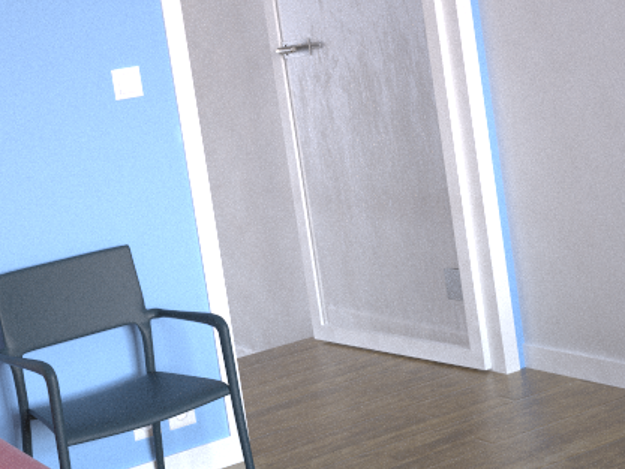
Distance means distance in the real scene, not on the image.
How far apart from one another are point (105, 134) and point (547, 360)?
5.19ft

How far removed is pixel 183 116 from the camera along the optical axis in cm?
356

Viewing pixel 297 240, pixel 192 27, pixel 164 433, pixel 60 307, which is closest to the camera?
pixel 60 307

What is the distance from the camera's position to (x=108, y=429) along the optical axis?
3.05m

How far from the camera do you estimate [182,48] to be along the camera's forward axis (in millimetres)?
3550

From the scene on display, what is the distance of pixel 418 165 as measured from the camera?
14.1 ft

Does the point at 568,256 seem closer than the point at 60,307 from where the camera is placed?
No

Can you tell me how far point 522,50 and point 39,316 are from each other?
164cm

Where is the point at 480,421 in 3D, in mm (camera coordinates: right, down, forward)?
(468, 522, 3769)

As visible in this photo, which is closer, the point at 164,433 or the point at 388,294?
the point at 164,433

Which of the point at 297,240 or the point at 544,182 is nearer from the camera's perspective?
the point at 544,182

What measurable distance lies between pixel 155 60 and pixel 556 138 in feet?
3.98

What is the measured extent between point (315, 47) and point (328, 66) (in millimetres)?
95

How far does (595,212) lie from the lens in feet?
12.6

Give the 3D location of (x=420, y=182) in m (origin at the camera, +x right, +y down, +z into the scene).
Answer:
(0.35, -0.17, 4.32)

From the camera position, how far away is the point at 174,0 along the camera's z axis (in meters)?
3.53

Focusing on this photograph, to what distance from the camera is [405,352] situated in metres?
4.57

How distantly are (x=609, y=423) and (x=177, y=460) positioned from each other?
1.16 m

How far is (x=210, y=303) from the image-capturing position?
3.64m

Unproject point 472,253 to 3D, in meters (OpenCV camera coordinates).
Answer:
(0.50, 0.06, 4.20)

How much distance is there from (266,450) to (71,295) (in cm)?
78

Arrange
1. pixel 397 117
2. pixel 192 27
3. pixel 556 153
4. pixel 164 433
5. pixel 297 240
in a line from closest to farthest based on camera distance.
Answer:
1. pixel 164 433
2. pixel 556 153
3. pixel 397 117
4. pixel 297 240
5. pixel 192 27

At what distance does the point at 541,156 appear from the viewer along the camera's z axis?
13.1 ft
